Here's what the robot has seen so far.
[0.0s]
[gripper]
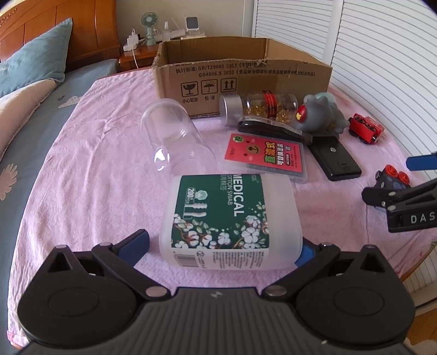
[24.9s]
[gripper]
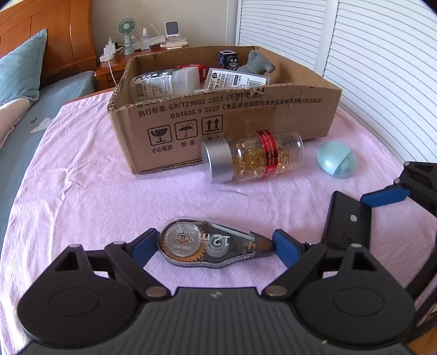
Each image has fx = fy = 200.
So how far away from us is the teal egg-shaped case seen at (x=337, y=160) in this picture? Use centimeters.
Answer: 19.3 centimetres
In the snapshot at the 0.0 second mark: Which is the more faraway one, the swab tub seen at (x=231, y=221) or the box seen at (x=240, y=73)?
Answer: the box
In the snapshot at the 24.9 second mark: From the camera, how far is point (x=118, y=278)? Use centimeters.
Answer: 7.2 centimetres
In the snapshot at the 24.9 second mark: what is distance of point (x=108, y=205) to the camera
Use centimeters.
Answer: 17.1 centimetres
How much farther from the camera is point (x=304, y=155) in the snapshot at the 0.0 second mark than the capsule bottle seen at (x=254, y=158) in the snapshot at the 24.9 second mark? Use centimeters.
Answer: 4.4 centimetres
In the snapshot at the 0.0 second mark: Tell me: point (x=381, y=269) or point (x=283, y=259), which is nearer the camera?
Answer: point (x=381, y=269)
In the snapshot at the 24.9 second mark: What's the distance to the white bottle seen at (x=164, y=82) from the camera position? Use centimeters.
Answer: 22.1 centimetres
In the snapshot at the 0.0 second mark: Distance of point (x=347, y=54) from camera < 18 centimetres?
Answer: no
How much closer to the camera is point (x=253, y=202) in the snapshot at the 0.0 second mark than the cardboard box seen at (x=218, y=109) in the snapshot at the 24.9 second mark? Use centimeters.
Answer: 4.8 centimetres
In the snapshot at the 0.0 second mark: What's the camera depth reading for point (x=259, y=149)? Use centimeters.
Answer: 20.1 centimetres
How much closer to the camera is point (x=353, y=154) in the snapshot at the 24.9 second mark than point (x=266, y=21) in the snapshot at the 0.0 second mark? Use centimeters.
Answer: 66.6 centimetres
